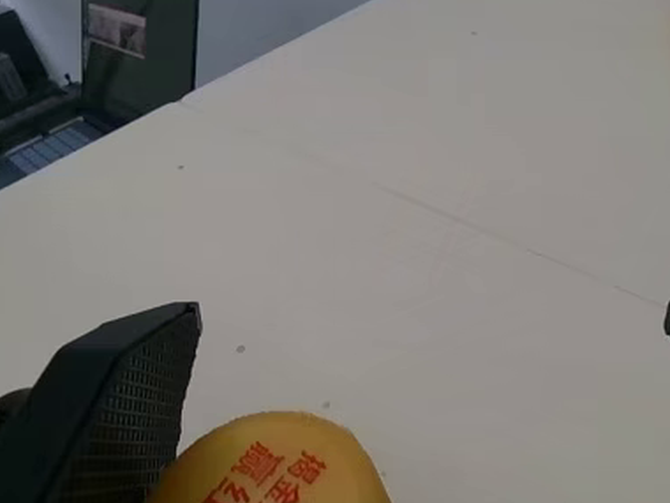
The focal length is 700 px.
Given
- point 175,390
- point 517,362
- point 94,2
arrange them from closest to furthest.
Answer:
point 175,390 < point 517,362 < point 94,2

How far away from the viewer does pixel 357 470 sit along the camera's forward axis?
7.8cm

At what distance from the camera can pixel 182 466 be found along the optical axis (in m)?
0.076

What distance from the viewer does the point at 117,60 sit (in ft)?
3.116

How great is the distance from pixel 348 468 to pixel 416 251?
29.2 centimetres

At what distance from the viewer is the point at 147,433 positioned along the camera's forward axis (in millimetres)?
80

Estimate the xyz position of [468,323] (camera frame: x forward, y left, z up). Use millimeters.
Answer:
(313, -60, -33)

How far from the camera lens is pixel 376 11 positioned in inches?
28.06

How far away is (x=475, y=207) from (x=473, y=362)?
0.386ft

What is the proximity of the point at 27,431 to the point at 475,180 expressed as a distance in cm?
36.3

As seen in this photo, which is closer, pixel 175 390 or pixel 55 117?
pixel 175 390

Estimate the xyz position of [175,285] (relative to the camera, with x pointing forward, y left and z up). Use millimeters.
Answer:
(397, 90, -19)

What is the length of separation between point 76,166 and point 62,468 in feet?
1.852

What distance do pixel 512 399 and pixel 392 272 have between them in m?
0.104

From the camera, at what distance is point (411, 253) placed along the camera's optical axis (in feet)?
1.199

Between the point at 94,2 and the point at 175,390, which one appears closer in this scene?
the point at 175,390

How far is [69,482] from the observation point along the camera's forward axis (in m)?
0.062

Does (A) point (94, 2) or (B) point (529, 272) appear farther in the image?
(A) point (94, 2)

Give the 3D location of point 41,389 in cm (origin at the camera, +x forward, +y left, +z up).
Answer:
(7.1, 3.0, -1.4)

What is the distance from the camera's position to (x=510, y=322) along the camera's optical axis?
1.010 ft

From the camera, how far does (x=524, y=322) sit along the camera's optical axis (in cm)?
30.6

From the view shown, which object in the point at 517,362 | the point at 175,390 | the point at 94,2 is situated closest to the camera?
the point at 175,390

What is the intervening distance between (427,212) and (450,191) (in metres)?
0.023
